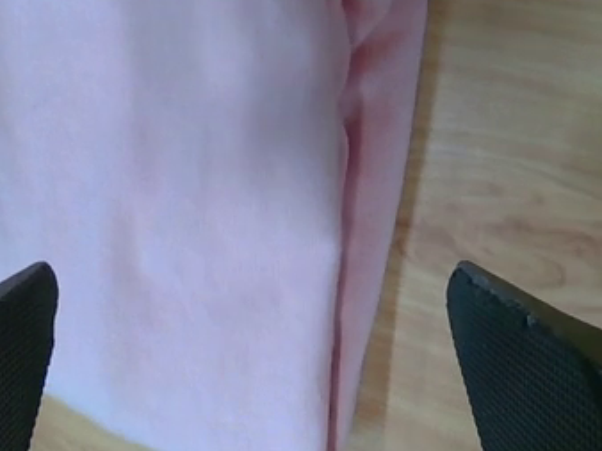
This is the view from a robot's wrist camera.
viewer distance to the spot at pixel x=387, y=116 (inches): 7.2
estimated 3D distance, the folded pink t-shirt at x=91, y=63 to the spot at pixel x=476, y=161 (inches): 4.1
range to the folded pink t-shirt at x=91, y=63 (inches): 7.1
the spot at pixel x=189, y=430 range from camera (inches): 9.5
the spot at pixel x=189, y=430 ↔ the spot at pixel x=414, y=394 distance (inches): 3.1
